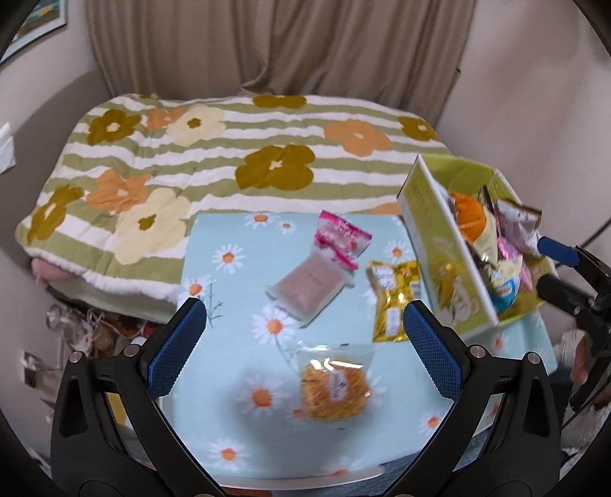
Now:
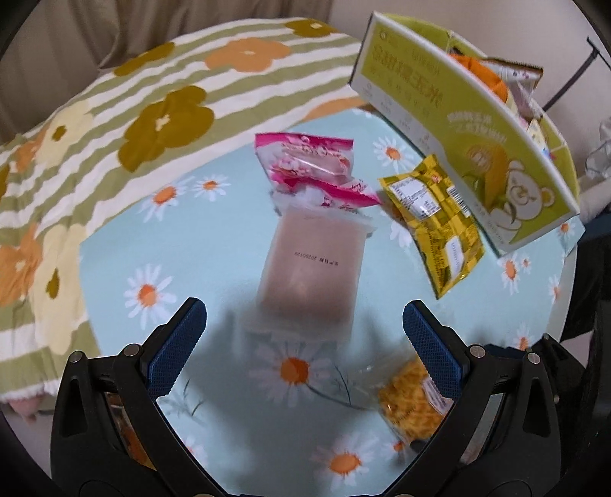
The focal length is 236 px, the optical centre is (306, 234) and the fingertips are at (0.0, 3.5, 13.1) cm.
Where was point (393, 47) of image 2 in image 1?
[419, 183]
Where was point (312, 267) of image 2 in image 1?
[310, 282]
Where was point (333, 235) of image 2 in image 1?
[328, 274]
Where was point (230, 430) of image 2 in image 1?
[224, 339]
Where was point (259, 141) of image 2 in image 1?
[322, 215]
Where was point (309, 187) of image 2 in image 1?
[329, 248]
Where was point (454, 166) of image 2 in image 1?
[429, 272]
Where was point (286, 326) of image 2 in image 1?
[284, 301]
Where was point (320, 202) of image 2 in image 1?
[331, 257]
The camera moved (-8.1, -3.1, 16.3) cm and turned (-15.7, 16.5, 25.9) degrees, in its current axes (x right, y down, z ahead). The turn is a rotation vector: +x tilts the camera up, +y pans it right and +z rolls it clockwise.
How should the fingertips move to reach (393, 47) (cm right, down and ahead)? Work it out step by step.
Match in image 1: (419, 183)
Lens distortion: too large to triangulate
Estimated depth ~ 18.5 cm
Right of the camera ~ 9.6 cm
Down from the camera ~ -20.4 cm
From the fingertips = (right, down, depth) - fingertips = (9.6, -20.4, 18.5) - (0.0, 3.5, 13.1) = (9.6, -23.9, 5.4) cm
Between the fingers? no
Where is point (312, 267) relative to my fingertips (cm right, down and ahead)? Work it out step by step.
Match in image 1: (310, 282)
Lens distortion: small
Without the rotation = (310, 282) rotated by (15.7, -16.5, -25.9) degrees = (249, 228)
Disparity in x = 249 - 312 = -63 px
Pixels from centre = 249 - 306 = -57 px
Depth = (focal length * move right - pixels from centre * move ahead) / disparity = (236 * (-8.1) - (-57) * 16.3) / (-63) = (-1911.6 - (-929.1)) / (-63) = -982.5 / (-63) = 15.6 cm
Right of the camera = (x - centre x) * depth / focal length = (312 - 306) * 15.6 / 236 = 0.4 cm
Down from the camera = (y - centre y) * depth / focal length = (267 - 234) * 15.6 / 236 = 2.2 cm
From the fingertips = (right, down, depth) - fingertips = (0.4, 2.2, 15.6) - (0.0, 3.5, 13.1) = (0.4, -1.3, 2.5) cm
Between the fingers? no
